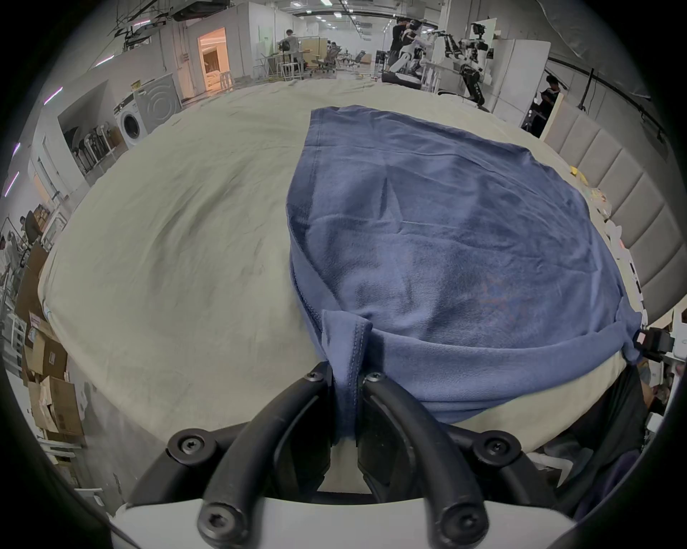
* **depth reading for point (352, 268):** 126 millimetres
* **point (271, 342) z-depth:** 114 millimetres
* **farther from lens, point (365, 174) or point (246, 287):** Point (365, 174)
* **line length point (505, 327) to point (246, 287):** 182 millimetres
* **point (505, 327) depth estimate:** 111 millimetres
